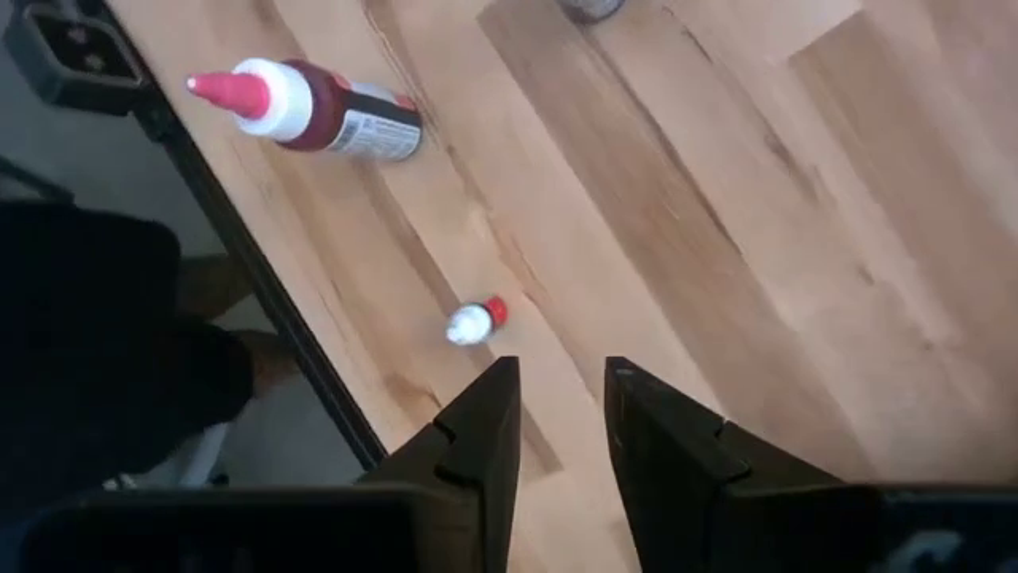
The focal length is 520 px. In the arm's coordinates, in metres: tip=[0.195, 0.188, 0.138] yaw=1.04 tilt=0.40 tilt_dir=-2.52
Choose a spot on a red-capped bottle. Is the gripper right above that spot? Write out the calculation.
Red-capped bottle: at (310, 110)
Going straight down, the gripper lands at: (653, 271)
Offset right in the image ≈ -0.115 m
Offset up in the image ≈ 0.066 m
Image right, in the arm's axes = (cos(yaw), sin(yaw)) = (cos(1.04), sin(1.04)) = (0.506, 0.862)
Image up, in the arm's axes = (-sin(yaw), cos(yaw)) = (-0.862, 0.506)
Move = offset right × image right + offset up × image up = -0.115 × (0.506, 0.862) + 0.066 × (-0.862, 0.506) = (-0.115, -0.066) m
Target = tip + move = (0.195, 0.188) + (-0.115, -0.066) = (0.080, 0.122) m
Length of the move = √((-0.115)² + (-0.066)²) = 0.133 m
Lined up (within 0.02 m)? 0.133 ≥ 0.02, so no
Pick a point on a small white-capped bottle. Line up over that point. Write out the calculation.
Small white-capped bottle: at (474, 323)
Going straight down, the gripper lands at: (653, 271)
Offset right in the image ≈ -0.073 m
Offset up in the image ≈ -0.023 m
Image right, in the arm's axes = (cos(yaw), sin(yaw)) = (cos(1.04), sin(1.04)) = (0.506, 0.862)
Image up, in the arm's axes = (-sin(yaw), cos(yaw)) = (-0.862, 0.506)
Move = offset right × image right + offset up × image up = -0.073 × (0.506, 0.862) + (-0.023) × (-0.862, 0.506) = (-0.017, -0.075) m
Target = tip + move = (0.195, 0.188) + (-0.017, -0.075) = (0.178, 0.113) m
Length of the move = √((-0.017)² + (-0.075)²) = 0.077 m
Lined up already (within 0.02 m)? 0.077 ≥ 0.02, so no
